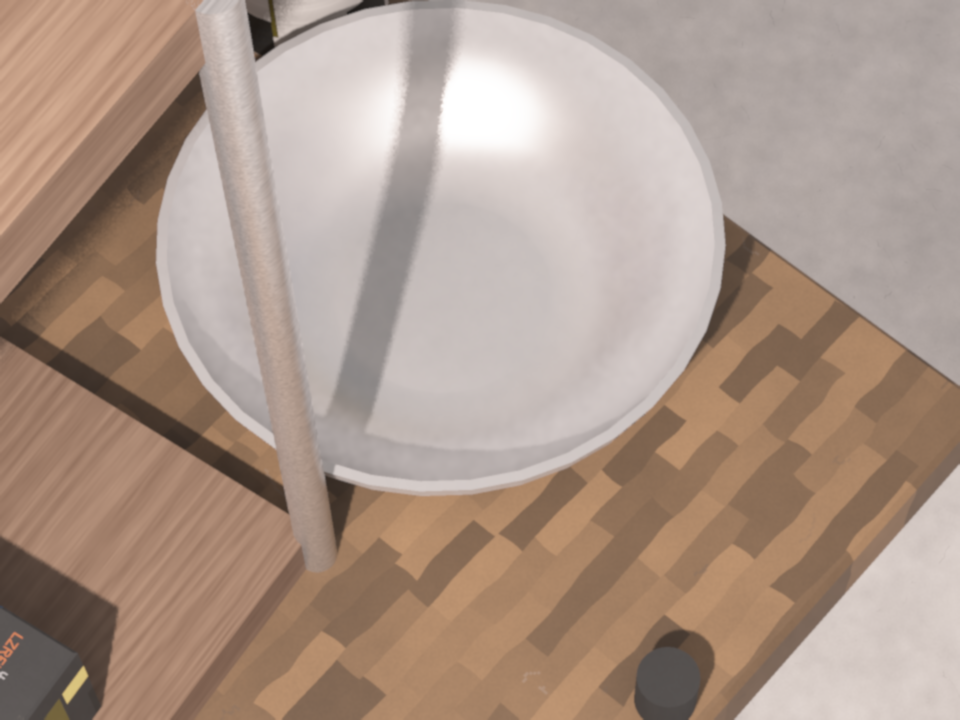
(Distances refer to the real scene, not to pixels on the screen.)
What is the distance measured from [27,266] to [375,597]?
261mm

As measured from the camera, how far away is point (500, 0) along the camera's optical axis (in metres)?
1.775

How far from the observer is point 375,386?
726mm

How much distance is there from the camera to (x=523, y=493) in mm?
714

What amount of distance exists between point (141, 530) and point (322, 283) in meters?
0.098

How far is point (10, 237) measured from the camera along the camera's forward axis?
0.447 m

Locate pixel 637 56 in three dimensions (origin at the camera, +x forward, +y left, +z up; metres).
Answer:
(1.751, -0.111, 0.213)

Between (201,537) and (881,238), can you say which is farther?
(881,238)

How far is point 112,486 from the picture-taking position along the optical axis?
2.289 feet

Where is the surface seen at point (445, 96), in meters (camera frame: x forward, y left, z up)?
(0.758, 0.010, 0.080)

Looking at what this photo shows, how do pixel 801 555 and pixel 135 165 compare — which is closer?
pixel 801 555

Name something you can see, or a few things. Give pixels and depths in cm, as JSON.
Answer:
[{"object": "bowl", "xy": [457, 245], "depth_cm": 74.8}]

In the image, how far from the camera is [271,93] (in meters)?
0.741

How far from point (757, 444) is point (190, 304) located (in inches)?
6.61

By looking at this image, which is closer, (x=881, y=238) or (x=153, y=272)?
(x=153, y=272)

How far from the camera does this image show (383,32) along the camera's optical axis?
747 millimetres

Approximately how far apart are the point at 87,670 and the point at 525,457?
134 millimetres

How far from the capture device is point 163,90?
18.55 inches
